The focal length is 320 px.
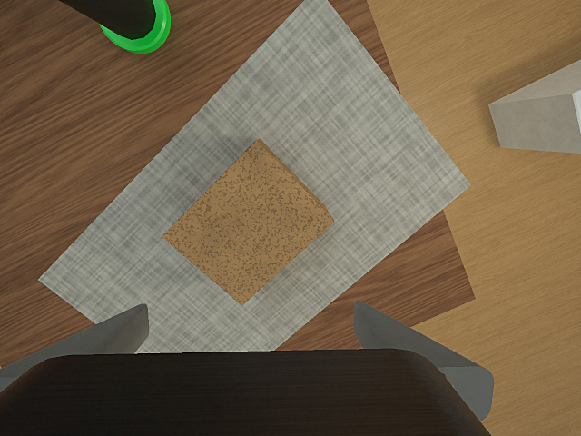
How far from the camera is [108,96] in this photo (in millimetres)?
454

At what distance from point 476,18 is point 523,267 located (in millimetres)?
1184

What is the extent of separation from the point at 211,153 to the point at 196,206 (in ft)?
0.360

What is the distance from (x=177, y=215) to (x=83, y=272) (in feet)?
0.616

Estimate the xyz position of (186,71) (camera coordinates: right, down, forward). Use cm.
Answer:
(-14.7, -20.7, 44.9)

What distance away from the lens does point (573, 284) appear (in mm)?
1644

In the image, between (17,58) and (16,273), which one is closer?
(17,58)

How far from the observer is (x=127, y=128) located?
18.36 inches

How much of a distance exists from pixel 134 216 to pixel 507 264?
1748 millimetres

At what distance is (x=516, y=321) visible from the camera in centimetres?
168.8

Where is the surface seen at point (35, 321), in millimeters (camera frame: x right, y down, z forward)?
(-434, 176, 542)

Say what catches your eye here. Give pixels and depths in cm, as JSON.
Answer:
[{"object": "box", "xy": [250, 223], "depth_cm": 41.6}]

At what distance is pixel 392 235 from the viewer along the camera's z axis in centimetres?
52.6

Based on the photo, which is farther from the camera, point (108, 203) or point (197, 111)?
point (108, 203)

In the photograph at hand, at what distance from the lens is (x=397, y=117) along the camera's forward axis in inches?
18.76

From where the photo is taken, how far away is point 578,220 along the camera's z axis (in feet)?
5.089

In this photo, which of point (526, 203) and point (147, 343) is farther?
point (526, 203)

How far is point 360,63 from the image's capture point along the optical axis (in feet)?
1.492
